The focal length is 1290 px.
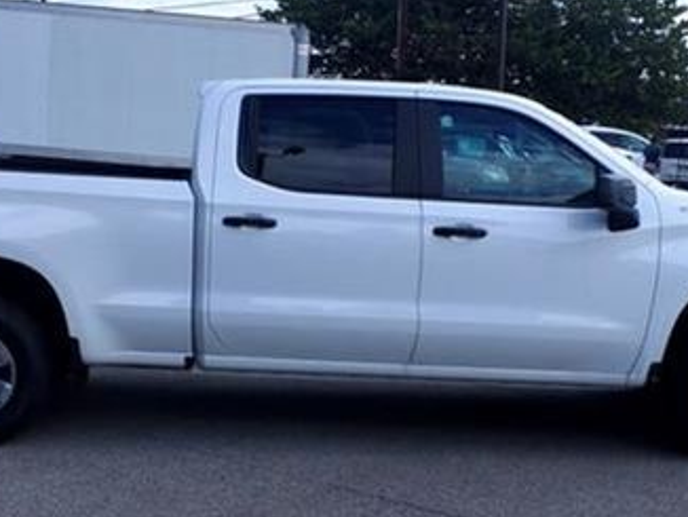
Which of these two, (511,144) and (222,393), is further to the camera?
(222,393)

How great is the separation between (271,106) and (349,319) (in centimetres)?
124

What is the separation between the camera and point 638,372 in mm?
6891

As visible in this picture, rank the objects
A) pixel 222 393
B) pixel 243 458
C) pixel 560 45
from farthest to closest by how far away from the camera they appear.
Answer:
pixel 560 45, pixel 222 393, pixel 243 458

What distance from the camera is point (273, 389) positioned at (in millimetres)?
8524

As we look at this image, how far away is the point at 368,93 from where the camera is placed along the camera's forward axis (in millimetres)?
7022

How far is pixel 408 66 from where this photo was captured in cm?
4883

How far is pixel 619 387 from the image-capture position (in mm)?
6966

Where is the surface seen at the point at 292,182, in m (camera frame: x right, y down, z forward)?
(-0.28, -0.40, 6.92)

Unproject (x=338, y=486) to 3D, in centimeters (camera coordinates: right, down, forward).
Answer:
(-3, 112, 629)

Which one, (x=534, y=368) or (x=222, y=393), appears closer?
(x=534, y=368)

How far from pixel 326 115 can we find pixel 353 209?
57 cm

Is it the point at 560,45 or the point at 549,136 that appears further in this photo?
the point at 560,45

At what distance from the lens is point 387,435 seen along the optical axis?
24.1 ft

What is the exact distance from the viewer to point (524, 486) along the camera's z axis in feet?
20.8

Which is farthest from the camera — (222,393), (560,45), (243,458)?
(560,45)

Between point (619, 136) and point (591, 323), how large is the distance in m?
29.0

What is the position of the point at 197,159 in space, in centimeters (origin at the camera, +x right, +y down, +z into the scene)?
(-78, -53, 694)

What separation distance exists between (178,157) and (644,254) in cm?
1294

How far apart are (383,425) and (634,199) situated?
6.64 feet

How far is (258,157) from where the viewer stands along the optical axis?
696 centimetres

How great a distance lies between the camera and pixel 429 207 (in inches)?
269

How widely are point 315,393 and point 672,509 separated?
9.78 ft
